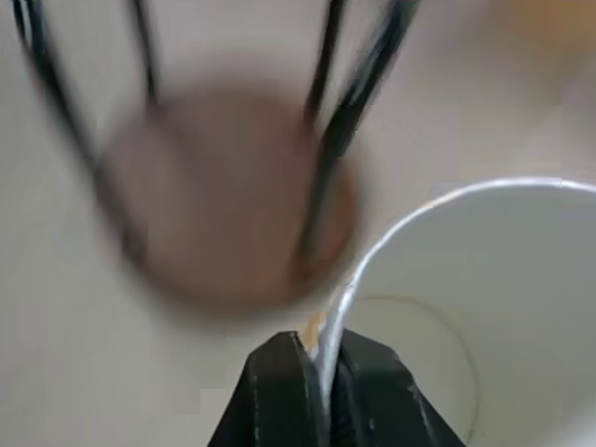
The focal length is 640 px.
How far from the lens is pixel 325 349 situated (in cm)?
7.9

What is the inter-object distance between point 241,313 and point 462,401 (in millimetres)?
99

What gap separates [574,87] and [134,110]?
18.8 centimetres

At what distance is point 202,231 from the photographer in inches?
9.60

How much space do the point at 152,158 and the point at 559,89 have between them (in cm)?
17.7

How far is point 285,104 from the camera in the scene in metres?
0.264

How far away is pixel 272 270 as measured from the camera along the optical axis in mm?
242

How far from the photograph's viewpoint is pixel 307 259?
245 millimetres

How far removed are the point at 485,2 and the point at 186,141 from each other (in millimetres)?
147

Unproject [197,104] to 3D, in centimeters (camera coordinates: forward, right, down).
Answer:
(26.1, -4.1, -4.8)

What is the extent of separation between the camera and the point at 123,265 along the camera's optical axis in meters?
0.242

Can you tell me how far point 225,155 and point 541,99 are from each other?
0.139 m

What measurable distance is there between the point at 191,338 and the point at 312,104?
0.348 ft

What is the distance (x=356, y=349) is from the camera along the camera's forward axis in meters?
0.079

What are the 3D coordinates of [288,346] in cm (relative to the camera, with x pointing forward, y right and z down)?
(8.1, -0.1, 1.6)

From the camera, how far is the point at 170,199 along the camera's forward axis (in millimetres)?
247

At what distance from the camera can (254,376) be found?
2.92 inches

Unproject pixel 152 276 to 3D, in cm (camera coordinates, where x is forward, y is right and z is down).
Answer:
(23.8, -5.5, 2.0)
